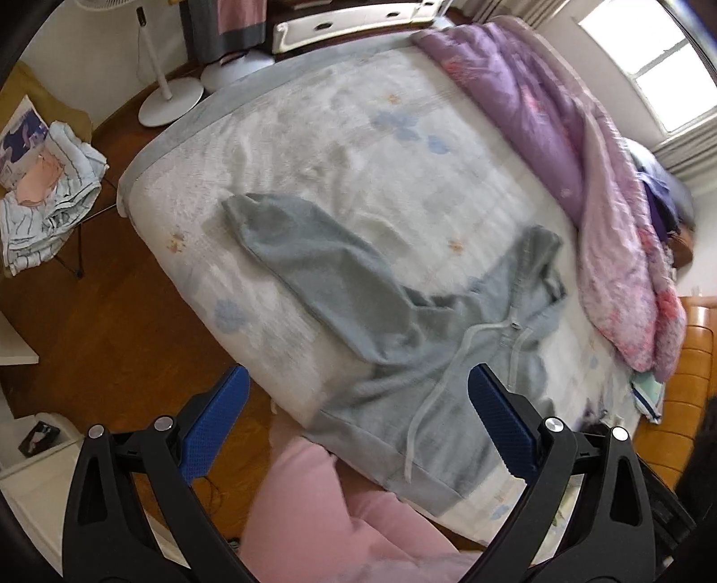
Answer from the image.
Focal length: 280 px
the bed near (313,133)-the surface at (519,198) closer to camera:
bed near (313,133)
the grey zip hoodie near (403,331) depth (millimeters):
473
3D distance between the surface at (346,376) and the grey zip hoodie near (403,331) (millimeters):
125
